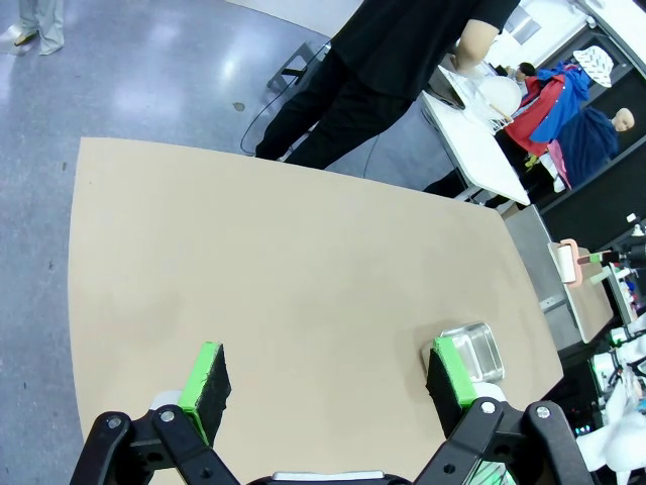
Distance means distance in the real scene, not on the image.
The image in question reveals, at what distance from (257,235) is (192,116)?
56.39 inches

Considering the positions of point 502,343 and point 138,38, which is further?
point 138,38

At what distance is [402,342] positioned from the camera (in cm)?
59.0

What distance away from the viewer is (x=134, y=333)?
1.183 ft

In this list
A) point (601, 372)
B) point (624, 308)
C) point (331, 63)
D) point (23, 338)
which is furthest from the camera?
point (624, 308)

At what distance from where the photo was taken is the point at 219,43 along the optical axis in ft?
6.945

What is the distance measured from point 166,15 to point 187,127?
1117mm

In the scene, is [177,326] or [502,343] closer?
[177,326]

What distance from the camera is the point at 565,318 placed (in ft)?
5.651

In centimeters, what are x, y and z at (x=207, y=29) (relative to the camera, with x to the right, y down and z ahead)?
(-78.8, -150.3, 213.1)

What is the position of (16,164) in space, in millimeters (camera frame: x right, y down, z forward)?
(-1174, -323, 1031)

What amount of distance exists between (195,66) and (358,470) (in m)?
2.140

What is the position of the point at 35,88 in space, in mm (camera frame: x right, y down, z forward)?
(-1316, -734, 1196)

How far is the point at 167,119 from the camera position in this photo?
1573mm

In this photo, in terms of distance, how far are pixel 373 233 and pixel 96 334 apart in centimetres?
50.2

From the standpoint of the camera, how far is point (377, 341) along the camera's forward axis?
559mm

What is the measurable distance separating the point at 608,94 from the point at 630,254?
13.860ft

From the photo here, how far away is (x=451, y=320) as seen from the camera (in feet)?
2.291

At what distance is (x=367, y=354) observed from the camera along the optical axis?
0.536 metres

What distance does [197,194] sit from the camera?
498mm

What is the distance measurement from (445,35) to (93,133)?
1401 mm

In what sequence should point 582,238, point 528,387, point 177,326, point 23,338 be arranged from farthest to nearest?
1. point 582,238
2. point 23,338
3. point 528,387
4. point 177,326

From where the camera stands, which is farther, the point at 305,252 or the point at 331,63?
the point at 331,63
